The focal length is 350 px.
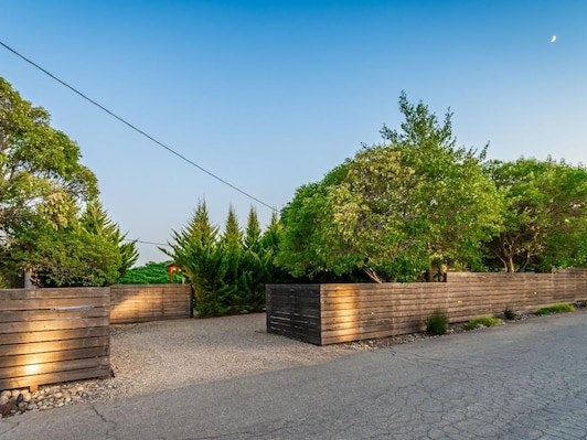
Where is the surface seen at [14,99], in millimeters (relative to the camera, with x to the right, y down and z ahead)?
(-5797, -2501, 6941)

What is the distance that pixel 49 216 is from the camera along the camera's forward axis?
6.98 meters

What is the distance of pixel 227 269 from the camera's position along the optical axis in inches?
478

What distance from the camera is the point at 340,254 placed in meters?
8.20

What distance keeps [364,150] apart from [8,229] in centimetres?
857

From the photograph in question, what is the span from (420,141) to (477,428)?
1390 cm

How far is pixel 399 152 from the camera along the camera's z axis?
8.94 meters

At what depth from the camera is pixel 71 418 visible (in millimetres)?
3304

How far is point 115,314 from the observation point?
10.4 m

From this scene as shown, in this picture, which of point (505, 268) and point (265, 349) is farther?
point (505, 268)

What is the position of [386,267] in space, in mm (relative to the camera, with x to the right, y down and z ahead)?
(2282, 1170, 8749)

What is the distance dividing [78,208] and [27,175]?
5.22ft

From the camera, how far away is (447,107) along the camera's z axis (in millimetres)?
18298

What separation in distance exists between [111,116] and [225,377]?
7.30 meters

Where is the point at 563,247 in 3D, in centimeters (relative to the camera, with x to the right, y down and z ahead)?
(963, 99, 1309)

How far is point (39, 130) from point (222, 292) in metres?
7.31

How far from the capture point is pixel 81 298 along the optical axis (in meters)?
4.57

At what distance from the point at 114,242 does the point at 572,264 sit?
1688 cm

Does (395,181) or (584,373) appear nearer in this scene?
(584,373)

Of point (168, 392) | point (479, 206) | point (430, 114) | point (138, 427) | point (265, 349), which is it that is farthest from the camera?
point (430, 114)

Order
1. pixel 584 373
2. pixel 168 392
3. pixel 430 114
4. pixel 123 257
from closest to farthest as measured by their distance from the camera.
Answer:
pixel 168 392 < pixel 584 373 < pixel 123 257 < pixel 430 114

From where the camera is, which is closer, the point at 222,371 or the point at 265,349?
the point at 222,371

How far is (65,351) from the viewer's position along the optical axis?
14.3 feet
